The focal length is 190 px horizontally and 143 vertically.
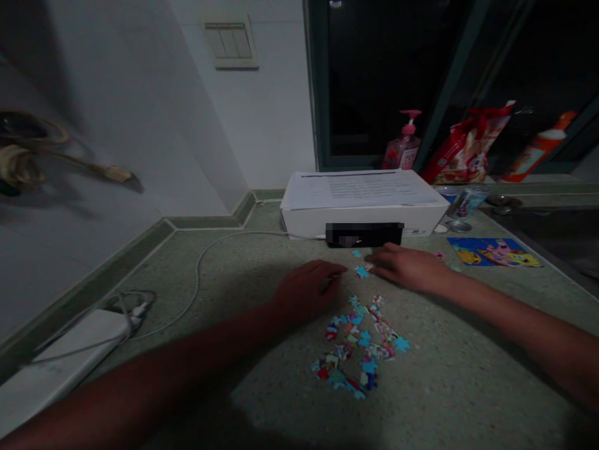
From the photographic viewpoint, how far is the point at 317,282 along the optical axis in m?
0.296

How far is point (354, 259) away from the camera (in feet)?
1.318

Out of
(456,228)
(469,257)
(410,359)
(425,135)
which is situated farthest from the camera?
(425,135)

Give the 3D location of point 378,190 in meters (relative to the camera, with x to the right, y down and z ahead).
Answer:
(0.181, -0.103, 0.419)

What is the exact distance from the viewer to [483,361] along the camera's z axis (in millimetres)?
226

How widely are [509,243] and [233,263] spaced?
0.631 meters

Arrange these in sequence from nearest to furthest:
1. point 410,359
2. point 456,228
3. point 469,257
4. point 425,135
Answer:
1. point 410,359
2. point 469,257
3. point 456,228
4. point 425,135

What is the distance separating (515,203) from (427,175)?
0.864ft

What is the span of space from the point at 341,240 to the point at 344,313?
18.8cm

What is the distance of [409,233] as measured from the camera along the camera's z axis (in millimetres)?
426

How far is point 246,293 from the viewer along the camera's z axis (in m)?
0.373

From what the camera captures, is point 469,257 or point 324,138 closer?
point 469,257

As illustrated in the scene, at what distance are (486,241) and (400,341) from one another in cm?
36.2

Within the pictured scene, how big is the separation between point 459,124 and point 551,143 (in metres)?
0.258

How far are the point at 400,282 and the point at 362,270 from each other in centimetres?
8.5

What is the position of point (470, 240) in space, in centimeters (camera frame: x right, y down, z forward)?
(40.5, 4.7, 40.4)

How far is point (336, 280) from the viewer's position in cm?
31.7

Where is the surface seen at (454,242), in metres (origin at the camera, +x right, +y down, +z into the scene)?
(0.363, 0.053, 0.405)

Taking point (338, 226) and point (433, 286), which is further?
point (338, 226)

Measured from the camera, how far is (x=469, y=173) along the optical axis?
18.96 inches

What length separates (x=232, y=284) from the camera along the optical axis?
39.7cm

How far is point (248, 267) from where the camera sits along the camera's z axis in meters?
0.429

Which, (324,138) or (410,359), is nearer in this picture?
(410,359)
